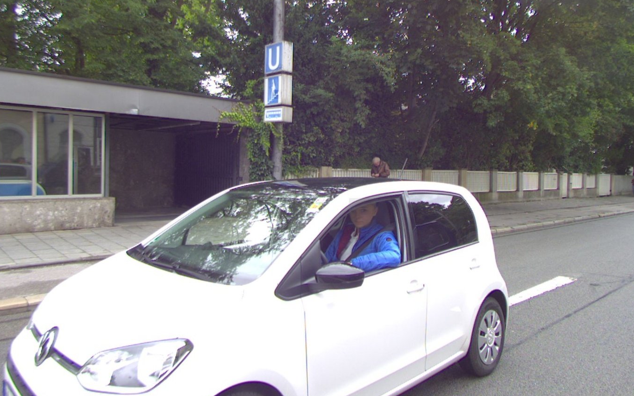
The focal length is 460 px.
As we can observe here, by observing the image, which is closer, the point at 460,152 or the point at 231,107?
the point at 231,107

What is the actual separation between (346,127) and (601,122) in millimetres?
23051

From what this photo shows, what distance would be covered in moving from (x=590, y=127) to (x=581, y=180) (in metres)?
4.42

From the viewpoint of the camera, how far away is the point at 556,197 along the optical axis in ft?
88.2

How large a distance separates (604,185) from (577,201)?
35.4 ft

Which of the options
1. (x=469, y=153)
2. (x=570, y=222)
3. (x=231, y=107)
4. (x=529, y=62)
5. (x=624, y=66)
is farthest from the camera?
(x=469, y=153)

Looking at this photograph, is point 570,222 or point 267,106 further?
point 570,222

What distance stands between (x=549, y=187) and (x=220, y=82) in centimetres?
2066

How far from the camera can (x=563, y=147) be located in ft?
90.4

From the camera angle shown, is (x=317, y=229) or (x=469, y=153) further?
(x=469, y=153)

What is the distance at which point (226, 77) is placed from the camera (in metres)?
12.0

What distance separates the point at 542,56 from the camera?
14848 mm

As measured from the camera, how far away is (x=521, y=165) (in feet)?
78.6

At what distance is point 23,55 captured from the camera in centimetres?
1112

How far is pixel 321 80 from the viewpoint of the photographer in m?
13.1

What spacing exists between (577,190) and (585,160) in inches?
91.3

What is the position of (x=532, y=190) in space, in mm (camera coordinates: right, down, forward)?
(11030, -426, 24758)

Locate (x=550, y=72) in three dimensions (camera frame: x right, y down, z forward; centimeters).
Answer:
(716, -373, 1469)

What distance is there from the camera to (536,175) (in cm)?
2531

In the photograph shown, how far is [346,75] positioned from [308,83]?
3.73ft

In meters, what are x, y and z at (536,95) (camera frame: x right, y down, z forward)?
(6.47, -2.96, 14.14)

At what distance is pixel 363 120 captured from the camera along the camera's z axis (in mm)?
14722

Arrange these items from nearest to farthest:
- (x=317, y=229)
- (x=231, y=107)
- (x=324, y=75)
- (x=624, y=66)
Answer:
1. (x=317, y=229)
2. (x=231, y=107)
3. (x=324, y=75)
4. (x=624, y=66)
